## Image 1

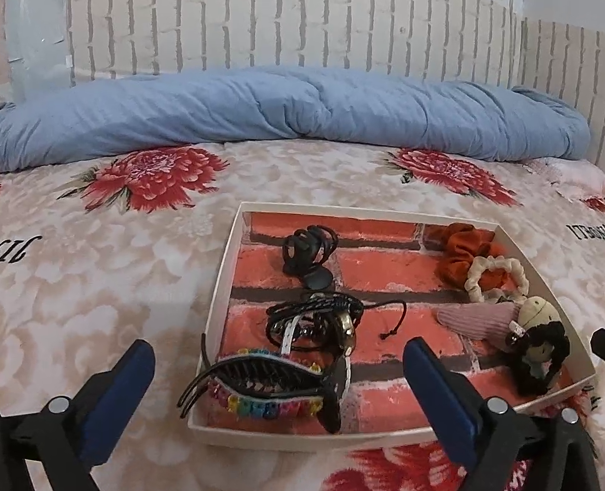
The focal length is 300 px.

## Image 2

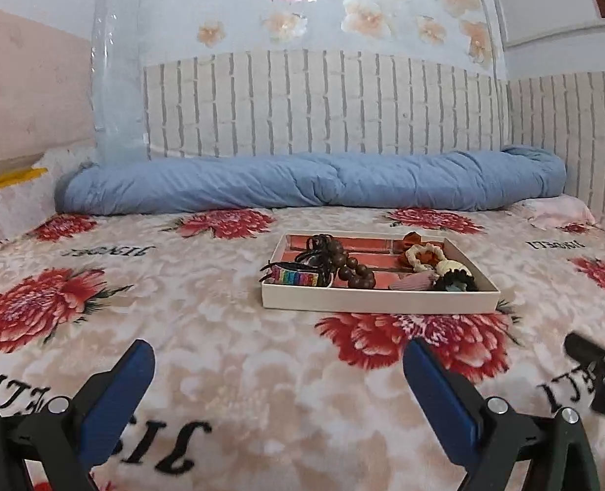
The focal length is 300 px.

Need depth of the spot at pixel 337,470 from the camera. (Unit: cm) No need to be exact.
17
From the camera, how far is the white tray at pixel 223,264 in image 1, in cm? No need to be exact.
24
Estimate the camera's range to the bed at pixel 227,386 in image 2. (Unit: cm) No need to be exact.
25
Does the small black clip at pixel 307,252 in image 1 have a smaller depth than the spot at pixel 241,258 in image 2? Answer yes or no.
yes
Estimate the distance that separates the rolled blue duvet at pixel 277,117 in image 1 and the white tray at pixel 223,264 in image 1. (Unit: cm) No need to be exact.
45
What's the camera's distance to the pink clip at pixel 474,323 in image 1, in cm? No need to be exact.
23
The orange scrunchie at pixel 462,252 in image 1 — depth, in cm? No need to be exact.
28
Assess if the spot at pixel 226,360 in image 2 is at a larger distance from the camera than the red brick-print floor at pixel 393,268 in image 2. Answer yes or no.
no
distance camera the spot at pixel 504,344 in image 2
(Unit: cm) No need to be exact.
30
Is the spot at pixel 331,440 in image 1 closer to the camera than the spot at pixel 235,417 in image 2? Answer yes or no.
yes
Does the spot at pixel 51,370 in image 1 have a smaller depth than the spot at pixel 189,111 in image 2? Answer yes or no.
yes
